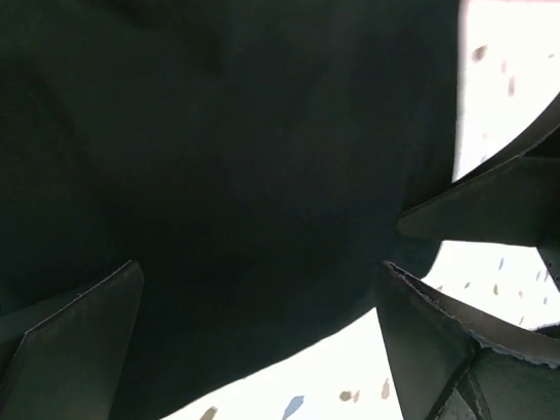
The camera is separated from point column 274, row 75 by 17.6 centimetres.
The estimated depth of point column 327, row 206 from the camera is 21.1 centimetres.
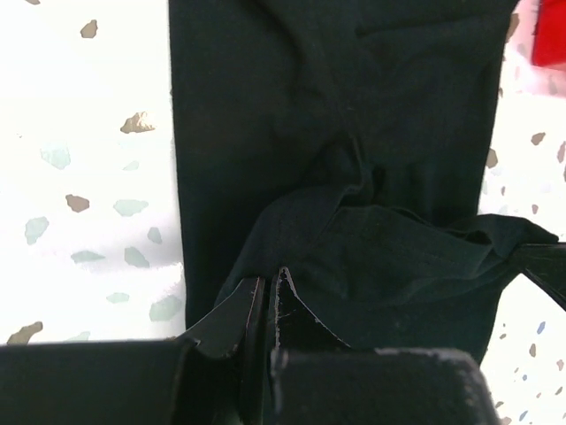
The camera is separated from point column 350, row 324 by 23.3 centimetres.
The estimated depth of point column 347, row 160 from the camera is 20.7 centimetres.
